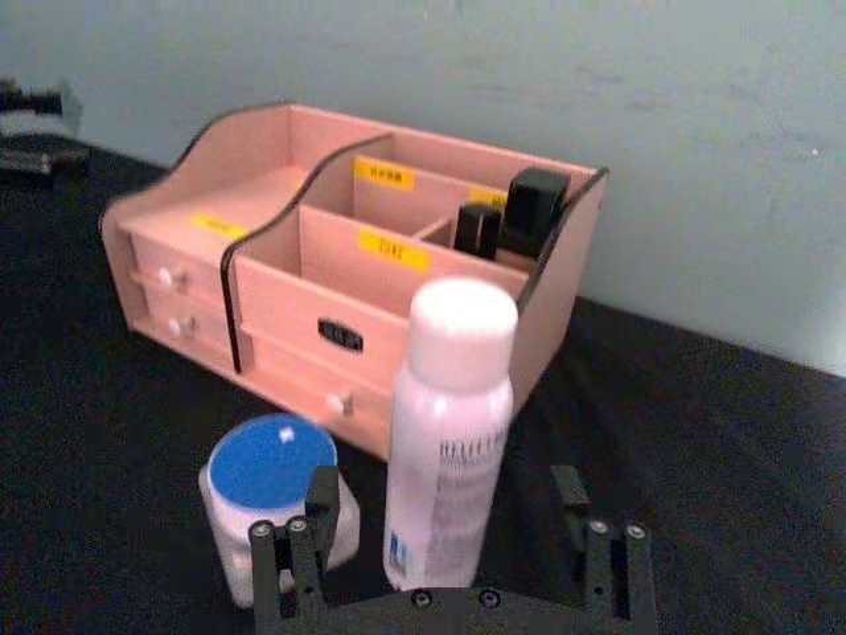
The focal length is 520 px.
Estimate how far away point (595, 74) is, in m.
0.40
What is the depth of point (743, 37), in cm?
35.0
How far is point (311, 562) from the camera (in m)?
0.12
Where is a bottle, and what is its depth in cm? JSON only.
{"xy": [446, 441], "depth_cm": 17.5}
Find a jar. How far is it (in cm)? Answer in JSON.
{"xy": [271, 474], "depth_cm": 21.8}
